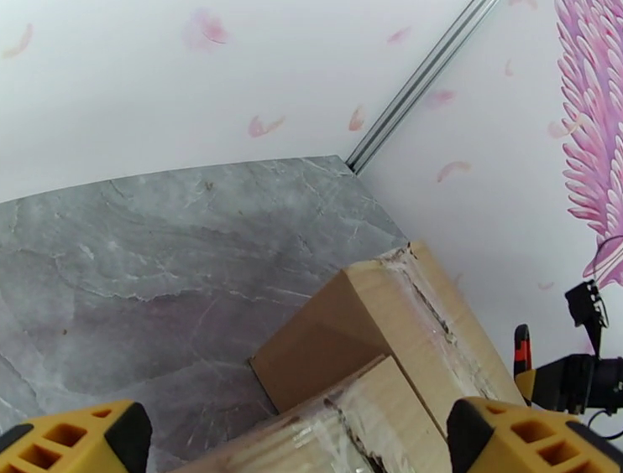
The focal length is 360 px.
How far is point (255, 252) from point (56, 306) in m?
0.249

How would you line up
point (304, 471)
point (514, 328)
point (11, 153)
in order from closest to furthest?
point (304, 471) < point (11, 153) < point (514, 328)

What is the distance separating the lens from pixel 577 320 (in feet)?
0.962

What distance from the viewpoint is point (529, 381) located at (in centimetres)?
29.9

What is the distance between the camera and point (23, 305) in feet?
0.764

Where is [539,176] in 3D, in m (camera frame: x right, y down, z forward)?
(0.428, -0.116, 0.549)

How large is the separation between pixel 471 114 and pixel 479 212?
19.4 cm

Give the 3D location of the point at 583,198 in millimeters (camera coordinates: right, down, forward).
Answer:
(507, -77, 499)

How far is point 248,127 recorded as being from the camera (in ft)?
1.588

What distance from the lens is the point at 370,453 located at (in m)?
0.157

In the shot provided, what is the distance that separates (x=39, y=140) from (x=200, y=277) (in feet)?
0.777

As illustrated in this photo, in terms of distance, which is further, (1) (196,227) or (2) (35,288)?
(1) (196,227)

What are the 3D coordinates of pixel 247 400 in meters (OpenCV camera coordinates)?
(-0.061, 0.156, 0.308)

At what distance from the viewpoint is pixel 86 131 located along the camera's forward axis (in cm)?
30.2

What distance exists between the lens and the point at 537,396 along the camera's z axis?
0.283 meters

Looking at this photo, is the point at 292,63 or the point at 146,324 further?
the point at 292,63

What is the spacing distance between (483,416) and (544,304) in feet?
2.171

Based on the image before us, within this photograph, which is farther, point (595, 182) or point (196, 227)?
point (595, 182)

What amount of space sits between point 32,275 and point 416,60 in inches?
27.35

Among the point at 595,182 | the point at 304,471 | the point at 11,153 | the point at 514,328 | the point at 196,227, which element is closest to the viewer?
the point at 304,471

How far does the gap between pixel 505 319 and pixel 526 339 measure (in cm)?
33.0

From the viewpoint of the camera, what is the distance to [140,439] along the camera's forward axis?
0.261 feet

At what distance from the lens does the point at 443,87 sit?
2.055 ft
